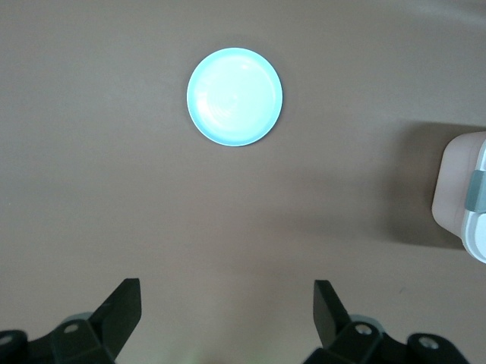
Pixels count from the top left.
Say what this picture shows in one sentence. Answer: The picture shows a black robot gripper over a smooth grey surface holding a light blue disc-shaped item and part of a white container.
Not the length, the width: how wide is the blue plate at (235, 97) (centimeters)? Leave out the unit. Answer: 18.8
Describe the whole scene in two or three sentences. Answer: A round, pale blue object that looks like a plate or lid lies on a plain grey surface. At the right edge, a white container with a blue-grey clasp is partly in view and casts a shadow to its left. Two black gripper fingers reach in from the bottom corners.
